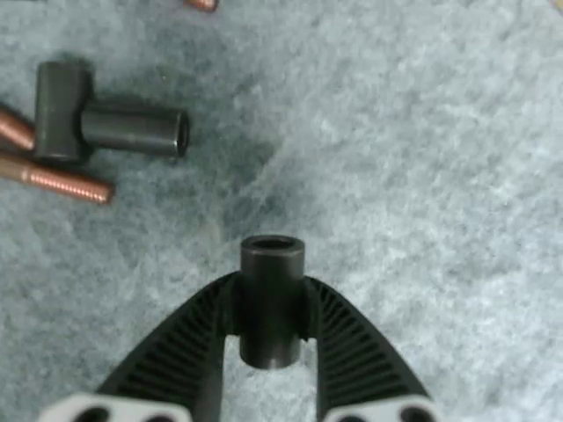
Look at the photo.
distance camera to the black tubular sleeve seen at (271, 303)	4.4 inches
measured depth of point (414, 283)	6.1 inches
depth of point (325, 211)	6.1 inches
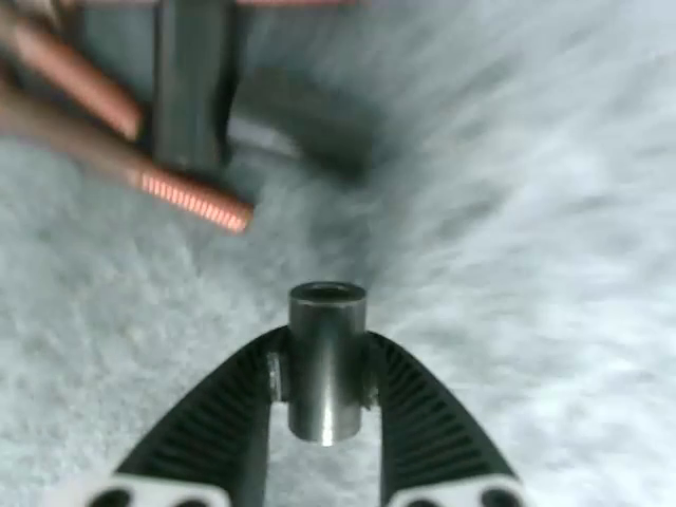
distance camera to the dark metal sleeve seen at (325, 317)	4.2 inches
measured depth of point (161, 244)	5.0 inches
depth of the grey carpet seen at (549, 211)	4.8 inches
